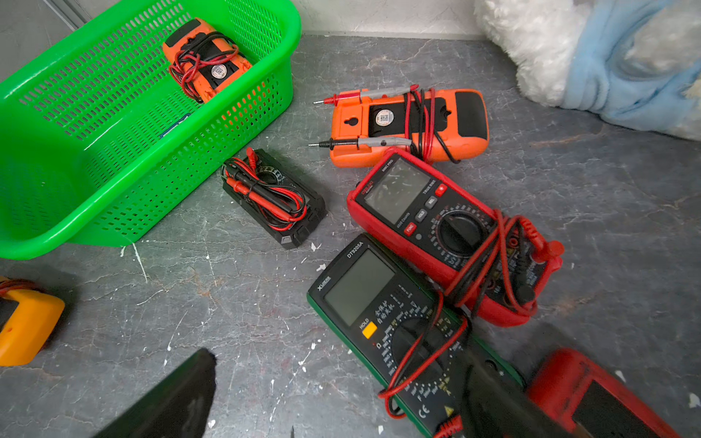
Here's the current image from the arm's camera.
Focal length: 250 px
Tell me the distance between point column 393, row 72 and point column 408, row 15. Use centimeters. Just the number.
10.6

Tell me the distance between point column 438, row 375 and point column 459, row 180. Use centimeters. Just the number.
19.0

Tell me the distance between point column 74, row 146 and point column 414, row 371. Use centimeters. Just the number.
51.8

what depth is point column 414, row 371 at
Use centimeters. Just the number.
18.9

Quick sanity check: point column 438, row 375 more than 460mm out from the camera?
no

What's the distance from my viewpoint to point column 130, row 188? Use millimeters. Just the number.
241

